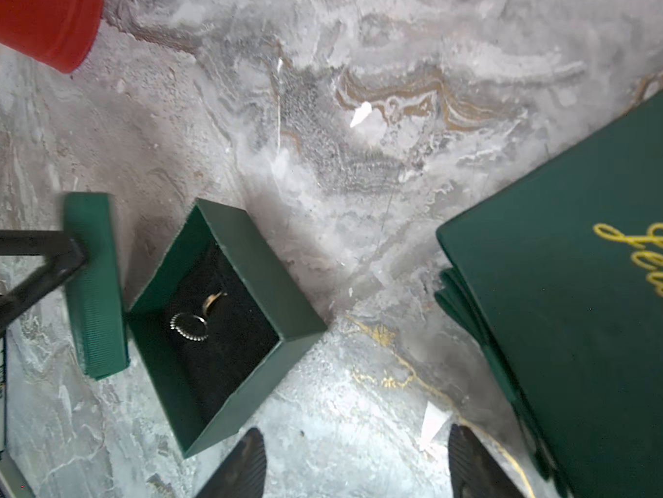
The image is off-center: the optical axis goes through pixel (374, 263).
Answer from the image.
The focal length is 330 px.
<question>In centimetres, what is the displacement from the camera's optical center to the small white scrap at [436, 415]? Use the axes x right, y forward, z up.</question>
<answer>(3.1, 13.3, -5.9)</answer>
